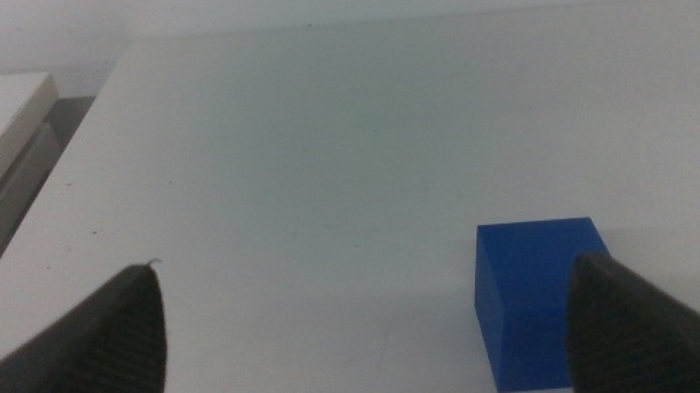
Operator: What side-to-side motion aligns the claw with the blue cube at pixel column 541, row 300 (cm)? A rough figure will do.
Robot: 7 cm right or so.
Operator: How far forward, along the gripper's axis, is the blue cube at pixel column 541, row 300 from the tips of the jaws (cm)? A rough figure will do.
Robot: Around 11 cm forward.
